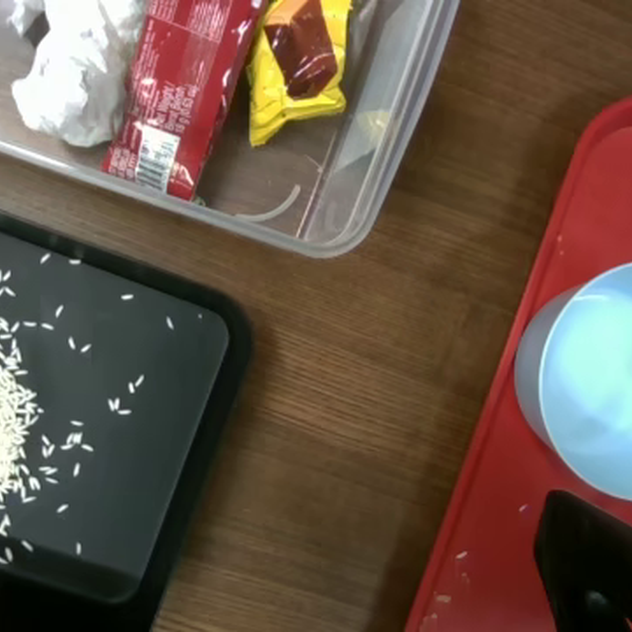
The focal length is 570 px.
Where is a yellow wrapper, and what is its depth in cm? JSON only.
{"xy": [274, 107], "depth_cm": 27.9}
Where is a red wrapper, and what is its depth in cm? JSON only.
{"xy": [197, 35], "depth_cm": 25.0}
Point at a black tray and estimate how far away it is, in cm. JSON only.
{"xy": [95, 590], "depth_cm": 29.7}
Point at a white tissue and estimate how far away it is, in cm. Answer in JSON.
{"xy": [67, 95], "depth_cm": 23.6}
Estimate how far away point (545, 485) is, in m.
0.32
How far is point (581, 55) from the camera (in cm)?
32.1
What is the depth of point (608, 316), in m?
0.32
